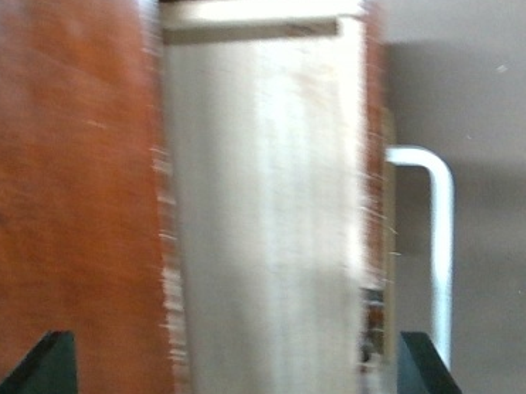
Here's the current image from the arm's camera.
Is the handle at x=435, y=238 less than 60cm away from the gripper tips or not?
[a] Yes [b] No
[a] Yes
